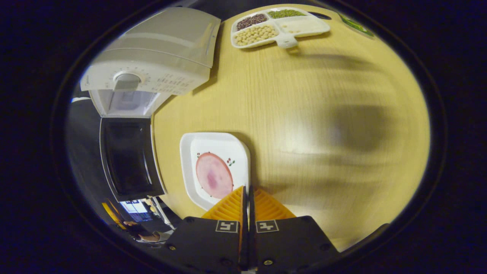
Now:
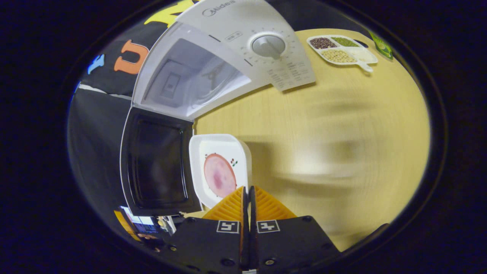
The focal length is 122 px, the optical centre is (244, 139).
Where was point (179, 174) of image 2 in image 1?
[143, 164]
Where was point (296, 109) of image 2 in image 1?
[196, 112]
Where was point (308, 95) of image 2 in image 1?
[206, 95]
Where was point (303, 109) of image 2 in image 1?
[200, 112]
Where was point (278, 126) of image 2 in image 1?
[185, 128]
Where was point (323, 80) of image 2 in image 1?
[225, 73]
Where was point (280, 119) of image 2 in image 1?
[186, 121]
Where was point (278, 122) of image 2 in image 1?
[185, 124]
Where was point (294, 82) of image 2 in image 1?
[183, 87]
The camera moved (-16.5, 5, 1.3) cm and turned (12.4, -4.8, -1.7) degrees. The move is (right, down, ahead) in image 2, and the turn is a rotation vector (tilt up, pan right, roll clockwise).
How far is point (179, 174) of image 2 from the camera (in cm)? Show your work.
In image 1: (143, 164)
Lens distortion: too large to triangulate
Depth ≈ 32.3 cm
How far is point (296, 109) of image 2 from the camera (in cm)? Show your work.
In image 1: (196, 112)
Lens distortion: too large to triangulate
Depth ≈ 20.3 cm
